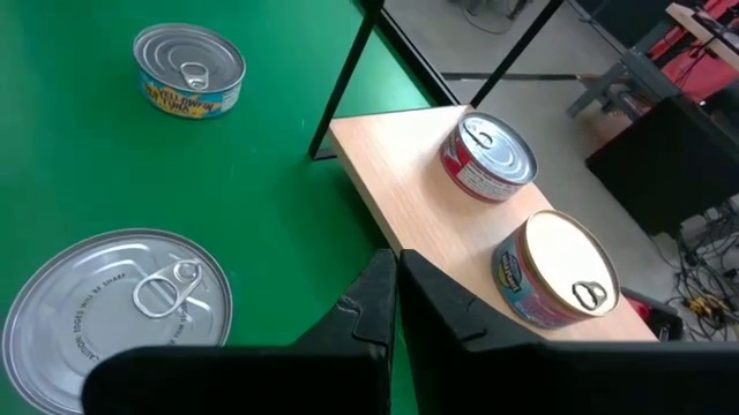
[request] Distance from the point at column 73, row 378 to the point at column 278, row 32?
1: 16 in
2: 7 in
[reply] 1
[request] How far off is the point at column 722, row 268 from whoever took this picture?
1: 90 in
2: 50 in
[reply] 1
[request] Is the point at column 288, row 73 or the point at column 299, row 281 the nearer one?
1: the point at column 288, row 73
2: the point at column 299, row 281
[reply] 2
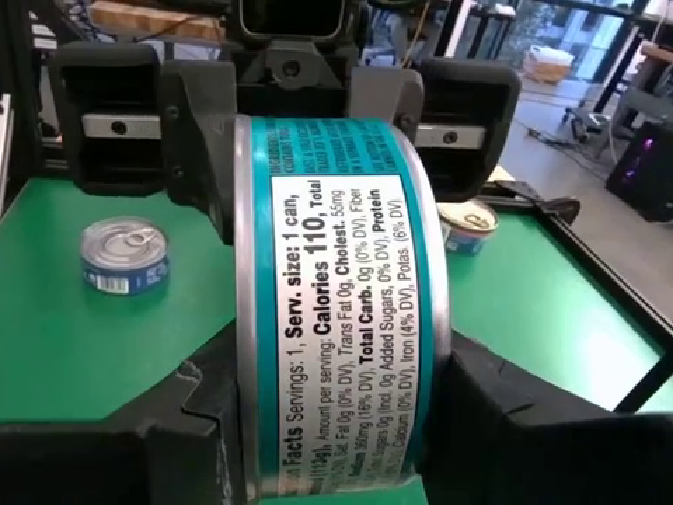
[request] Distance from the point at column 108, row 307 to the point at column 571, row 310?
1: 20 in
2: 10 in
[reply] 1
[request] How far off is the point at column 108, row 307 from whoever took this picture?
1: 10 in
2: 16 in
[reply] 2
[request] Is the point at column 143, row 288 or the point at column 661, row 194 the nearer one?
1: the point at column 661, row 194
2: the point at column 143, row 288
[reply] 2
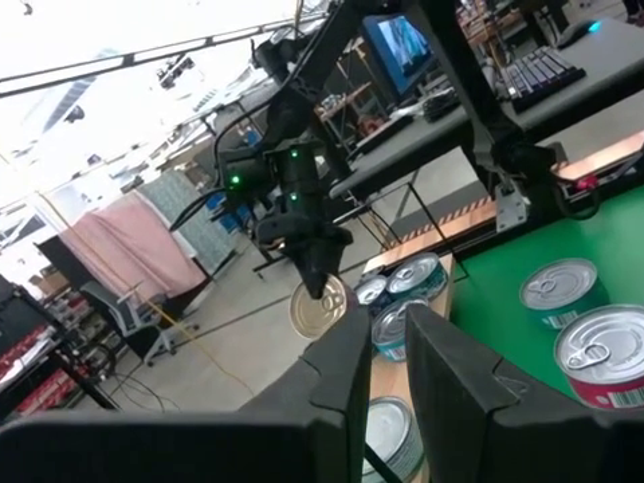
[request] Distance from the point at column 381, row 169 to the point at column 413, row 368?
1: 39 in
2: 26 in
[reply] 1
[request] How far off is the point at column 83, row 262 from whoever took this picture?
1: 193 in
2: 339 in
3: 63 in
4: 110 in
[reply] 1
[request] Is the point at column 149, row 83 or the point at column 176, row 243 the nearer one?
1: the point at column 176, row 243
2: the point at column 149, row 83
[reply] 2
